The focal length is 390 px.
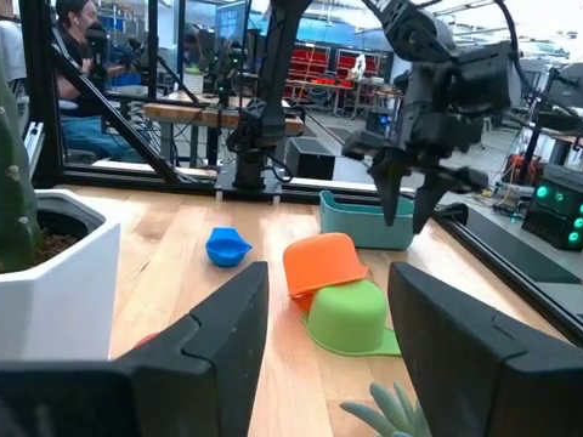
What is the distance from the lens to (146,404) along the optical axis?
0.04m

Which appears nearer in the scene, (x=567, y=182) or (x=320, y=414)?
(x=320, y=414)

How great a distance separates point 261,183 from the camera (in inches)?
30.04

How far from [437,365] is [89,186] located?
75.6cm

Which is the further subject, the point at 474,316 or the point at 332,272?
the point at 332,272

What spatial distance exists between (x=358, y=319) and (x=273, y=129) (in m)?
0.44

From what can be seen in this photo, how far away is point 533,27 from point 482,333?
17.402ft

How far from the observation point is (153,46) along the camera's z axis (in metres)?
2.03

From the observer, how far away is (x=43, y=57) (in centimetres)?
64.1

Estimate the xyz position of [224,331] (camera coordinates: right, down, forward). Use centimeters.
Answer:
(-1.1, 1.9, 6.7)

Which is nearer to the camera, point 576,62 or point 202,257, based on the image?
point 202,257

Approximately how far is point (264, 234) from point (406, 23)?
34.7 cm

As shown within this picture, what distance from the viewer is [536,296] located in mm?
489

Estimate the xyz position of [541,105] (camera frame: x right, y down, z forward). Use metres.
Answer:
(2.272, -1.034, 3.525)

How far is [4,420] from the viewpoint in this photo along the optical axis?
3.5 centimetres

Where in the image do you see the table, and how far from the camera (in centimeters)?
(181, 270), 47.6 centimeters

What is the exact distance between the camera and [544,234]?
11.107 feet

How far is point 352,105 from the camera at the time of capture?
5.20m
